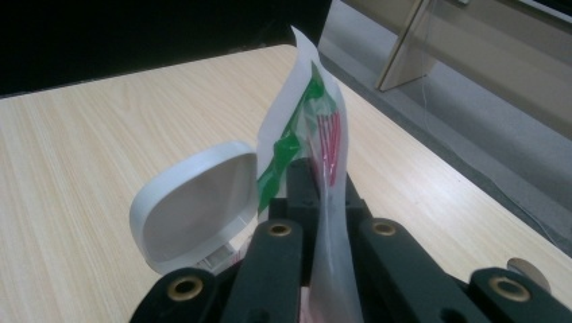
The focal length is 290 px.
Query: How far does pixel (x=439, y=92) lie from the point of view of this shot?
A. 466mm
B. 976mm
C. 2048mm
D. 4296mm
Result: C. 2048mm
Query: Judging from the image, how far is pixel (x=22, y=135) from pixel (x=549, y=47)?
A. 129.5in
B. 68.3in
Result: B. 68.3in
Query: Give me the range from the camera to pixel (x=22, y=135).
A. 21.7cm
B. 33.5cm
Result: B. 33.5cm
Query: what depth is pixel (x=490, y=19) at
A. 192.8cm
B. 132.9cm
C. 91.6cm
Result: B. 132.9cm
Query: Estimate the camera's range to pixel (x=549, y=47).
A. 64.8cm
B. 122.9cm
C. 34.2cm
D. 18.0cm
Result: B. 122.9cm
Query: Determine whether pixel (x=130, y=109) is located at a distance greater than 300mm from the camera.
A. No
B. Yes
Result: B. Yes
